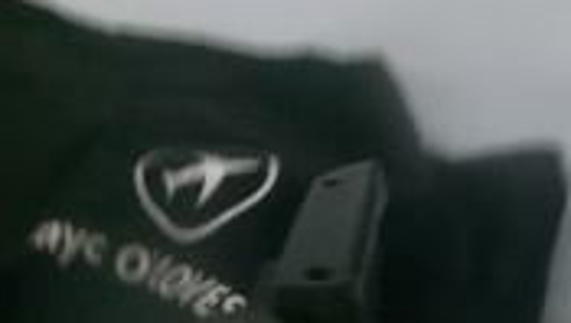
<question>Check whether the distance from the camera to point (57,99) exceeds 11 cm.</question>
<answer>yes</answer>
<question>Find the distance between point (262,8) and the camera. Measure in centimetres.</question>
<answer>21.6 cm</answer>
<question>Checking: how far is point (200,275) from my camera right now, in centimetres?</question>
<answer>14.1 cm</answer>
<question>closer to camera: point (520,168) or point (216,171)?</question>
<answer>point (520,168)</answer>
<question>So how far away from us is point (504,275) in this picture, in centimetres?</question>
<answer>12.2 cm</answer>
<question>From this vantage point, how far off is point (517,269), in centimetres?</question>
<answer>12.2 cm</answer>
